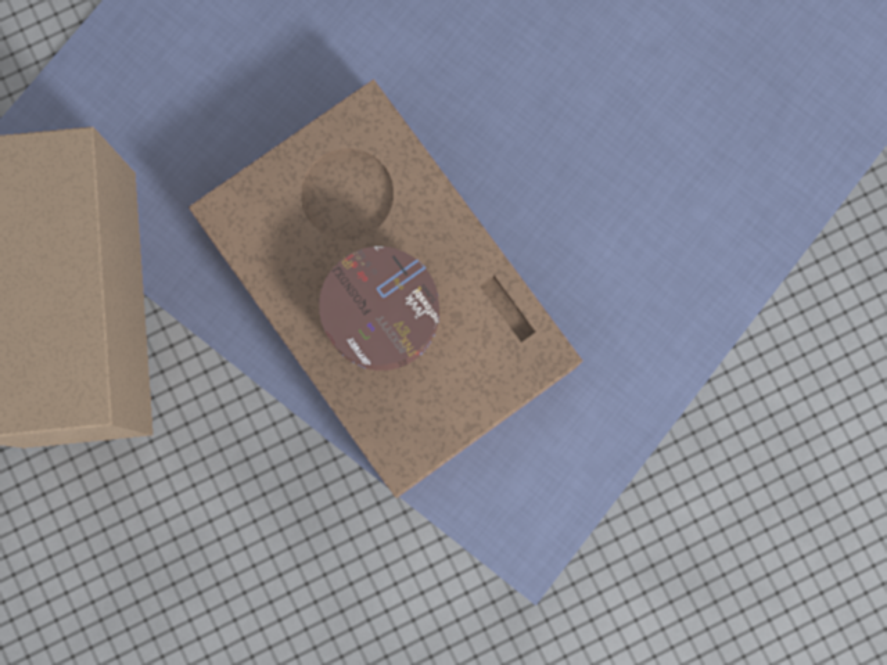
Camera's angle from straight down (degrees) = 8 degrees
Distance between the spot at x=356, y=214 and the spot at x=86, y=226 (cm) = 11.4 cm
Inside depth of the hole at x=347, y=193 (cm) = 0.4 cm
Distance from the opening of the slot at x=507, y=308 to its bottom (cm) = 0.5 cm
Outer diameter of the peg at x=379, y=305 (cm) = 4.9 cm
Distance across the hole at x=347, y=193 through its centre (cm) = 4.0 cm
